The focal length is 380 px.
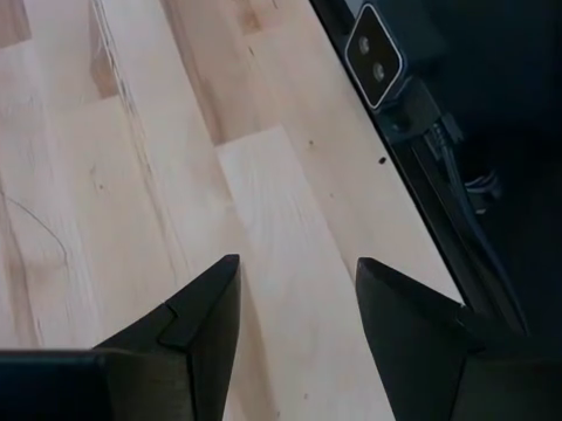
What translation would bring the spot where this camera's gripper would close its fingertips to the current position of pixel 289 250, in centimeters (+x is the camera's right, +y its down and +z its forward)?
(0.0, 0.2, 9.9)

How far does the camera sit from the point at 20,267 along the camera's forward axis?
202 millimetres

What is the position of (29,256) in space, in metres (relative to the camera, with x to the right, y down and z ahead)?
(-0.140, 0.026, 0.204)

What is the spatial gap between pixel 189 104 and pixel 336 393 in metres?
0.184

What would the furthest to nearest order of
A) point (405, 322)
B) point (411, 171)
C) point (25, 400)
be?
point (411, 171) > point (405, 322) > point (25, 400)

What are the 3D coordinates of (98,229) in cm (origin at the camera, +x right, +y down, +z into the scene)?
(-10.3, 1.1, 20.9)

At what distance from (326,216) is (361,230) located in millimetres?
21

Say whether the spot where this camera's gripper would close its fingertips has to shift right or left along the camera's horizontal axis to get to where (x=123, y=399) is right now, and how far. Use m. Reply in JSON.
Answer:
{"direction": "left", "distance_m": 0.021}

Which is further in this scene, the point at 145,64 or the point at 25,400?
the point at 145,64

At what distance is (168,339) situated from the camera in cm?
6.2

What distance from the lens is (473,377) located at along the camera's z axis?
0.057 m

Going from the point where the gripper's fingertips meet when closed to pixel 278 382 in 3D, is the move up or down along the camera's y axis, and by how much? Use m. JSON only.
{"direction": "down", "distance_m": 0.067}

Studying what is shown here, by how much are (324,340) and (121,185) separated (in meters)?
0.143

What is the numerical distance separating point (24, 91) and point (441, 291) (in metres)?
0.278

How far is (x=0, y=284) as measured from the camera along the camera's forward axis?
0.199m

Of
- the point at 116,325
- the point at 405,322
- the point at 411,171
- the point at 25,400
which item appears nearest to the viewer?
the point at 25,400

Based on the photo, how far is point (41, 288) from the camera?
199 millimetres

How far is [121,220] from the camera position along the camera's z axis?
211 mm

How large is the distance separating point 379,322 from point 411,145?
158mm

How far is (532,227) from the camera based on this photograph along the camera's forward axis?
216 mm

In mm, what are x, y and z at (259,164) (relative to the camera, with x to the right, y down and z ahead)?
(-13, -27, 223)

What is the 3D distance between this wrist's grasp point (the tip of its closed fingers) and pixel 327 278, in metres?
0.099

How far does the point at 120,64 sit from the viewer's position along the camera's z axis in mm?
241

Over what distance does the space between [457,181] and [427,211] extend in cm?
2.4

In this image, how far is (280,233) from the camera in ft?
0.695

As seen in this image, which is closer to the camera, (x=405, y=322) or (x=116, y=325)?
(x=405, y=322)

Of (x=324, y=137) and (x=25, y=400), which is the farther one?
(x=324, y=137)
